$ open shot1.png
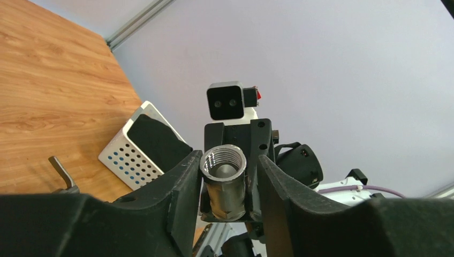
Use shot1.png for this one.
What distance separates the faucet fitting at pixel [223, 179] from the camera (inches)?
The faucet fitting at pixel [223, 179] is at a depth of 4.9 inches.
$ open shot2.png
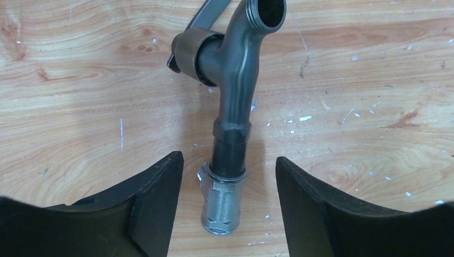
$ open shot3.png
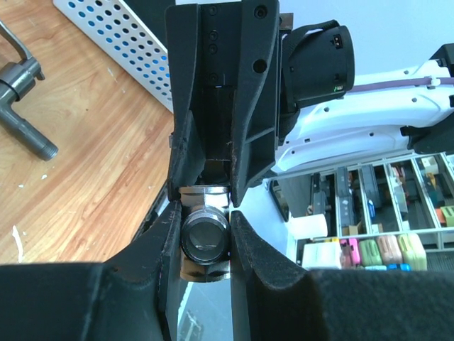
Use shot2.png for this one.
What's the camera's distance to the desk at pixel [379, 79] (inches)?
The desk at pixel [379, 79] appears at a camera distance of 6.6 inches.
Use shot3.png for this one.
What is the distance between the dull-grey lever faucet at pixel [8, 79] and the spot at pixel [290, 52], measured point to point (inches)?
The estimated distance from the spot at pixel [290, 52] to the dull-grey lever faucet at pixel [8, 79] is 10.0 inches.
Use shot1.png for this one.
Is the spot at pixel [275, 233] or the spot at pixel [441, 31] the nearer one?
Of the spot at pixel [275, 233] and the spot at pixel [441, 31], the camera is closer to the spot at pixel [275, 233].
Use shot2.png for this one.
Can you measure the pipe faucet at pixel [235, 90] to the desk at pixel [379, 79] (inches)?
The vector from the pipe faucet at pixel [235, 90] to the desk at pixel [379, 79] has a length of 4.8 inches.
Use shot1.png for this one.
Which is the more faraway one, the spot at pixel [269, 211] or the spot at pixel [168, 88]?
Between the spot at pixel [269, 211] and the spot at pixel [168, 88], the one lying at greater depth is the spot at pixel [168, 88].
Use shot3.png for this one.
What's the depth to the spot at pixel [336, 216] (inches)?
In camera coordinates, the spot at pixel [336, 216] has a depth of 183.0 inches.
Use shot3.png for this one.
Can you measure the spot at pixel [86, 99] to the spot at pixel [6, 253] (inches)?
Going straight from the spot at pixel [86, 99] to the spot at pixel [6, 253] covers 8.0 inches.
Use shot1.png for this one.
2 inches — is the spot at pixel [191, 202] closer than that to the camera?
no
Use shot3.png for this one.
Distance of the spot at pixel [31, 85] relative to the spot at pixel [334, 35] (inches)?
The actual distance between the spot at pixel [334, 35] and the spot at pixel [31, 85] is close to 11.2 inches.
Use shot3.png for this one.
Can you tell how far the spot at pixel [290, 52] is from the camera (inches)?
The spot at pixel [290, 52] is at a depth of 10.6 inches.
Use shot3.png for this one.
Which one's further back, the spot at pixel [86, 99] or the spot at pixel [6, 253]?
Depth comparison of the spot at pixel [86, 99] and the spot at pixel [6, 253]: the farther is the spot at pixel [86, 99].
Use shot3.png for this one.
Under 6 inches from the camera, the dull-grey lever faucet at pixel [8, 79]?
no
